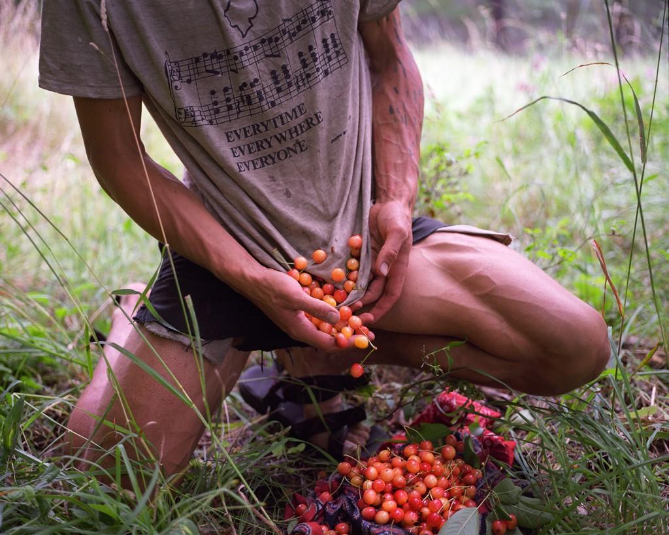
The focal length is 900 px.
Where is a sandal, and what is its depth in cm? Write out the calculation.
Location: (304, 392)
Edge pixels: (240, 376), (387, 438)
Span in pixels = sqrt((387 - 240)^2 + (438 - 376)^2) = 160 px
Physical span: about 23.5 cm
Depth = focal length * physical span / span in pixels = 900 * 23.5 / 160 = 132.2 cm
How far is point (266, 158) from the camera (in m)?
1.16
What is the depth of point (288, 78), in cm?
114.0
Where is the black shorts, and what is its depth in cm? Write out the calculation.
Location: (224, 303)
Edge pixels: (136, 319), (446, 225)
Span in pixels = sqrt((446 - 136)^2 + (319 - 225)^2) = 324 px
Physical span: about 42.6 cm
Depth = focal length * physical span / span in pixels = 900 * 42.6 / 324 = 118.3 cm
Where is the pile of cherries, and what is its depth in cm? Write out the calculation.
Location: (336, 298)
Edge pixels: (319, 249), (360, 375)
Span in pixels = sqrt((360 - 319)^2 + (375 - 249)^2) = 133 px
Physical span: about 17.1 cm
Depth = focal length * physical span / span in pixels = 900 * 17.1 / 133 = 115.7 cm
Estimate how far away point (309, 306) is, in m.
1.08
